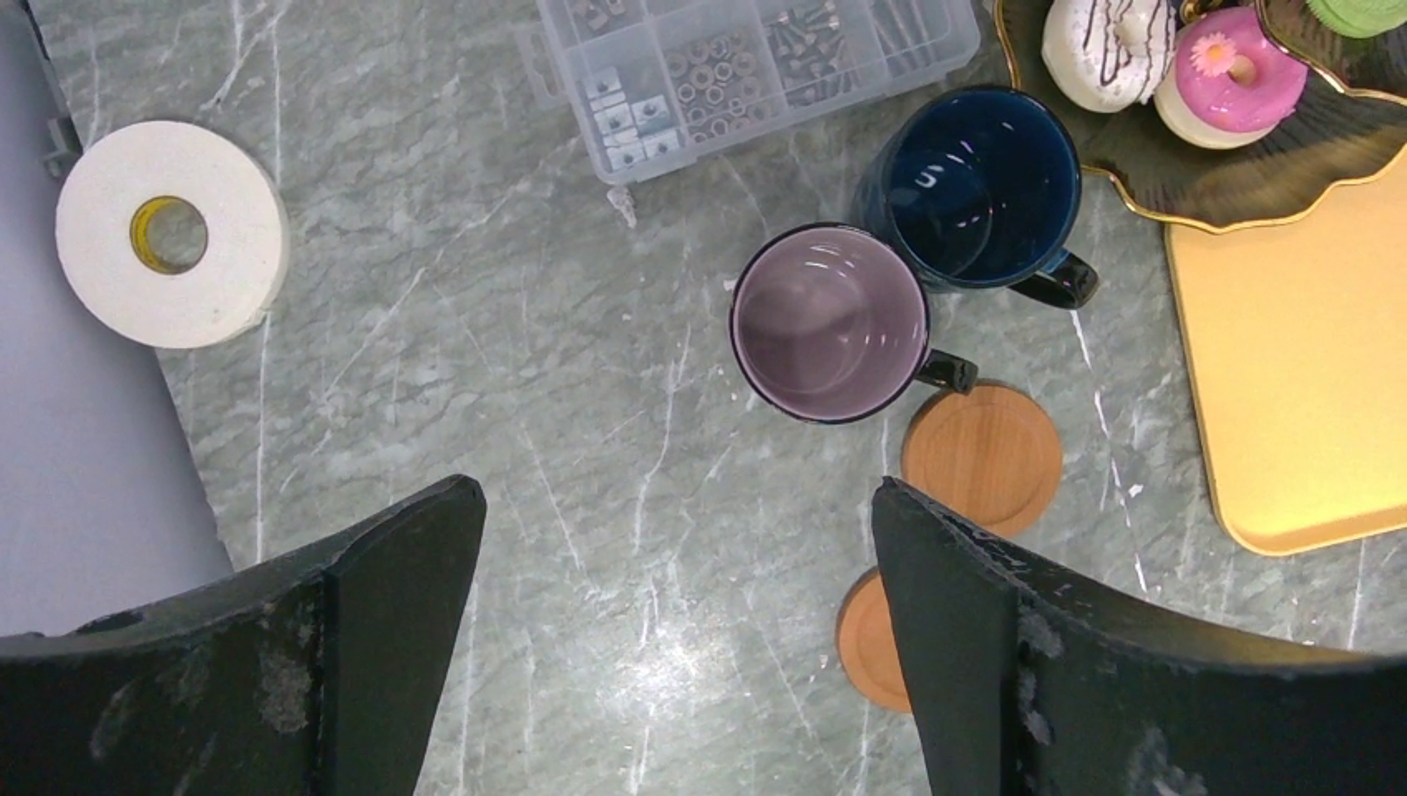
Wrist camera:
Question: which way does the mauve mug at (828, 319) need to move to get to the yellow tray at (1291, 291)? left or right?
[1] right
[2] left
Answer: [1]

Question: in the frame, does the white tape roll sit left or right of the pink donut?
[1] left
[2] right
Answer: [1]

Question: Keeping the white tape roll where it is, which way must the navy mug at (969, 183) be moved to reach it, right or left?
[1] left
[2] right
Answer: [1]

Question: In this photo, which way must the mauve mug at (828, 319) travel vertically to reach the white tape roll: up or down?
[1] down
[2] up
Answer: [2]

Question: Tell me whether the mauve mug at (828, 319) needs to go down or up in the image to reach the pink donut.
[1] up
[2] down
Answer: [1]

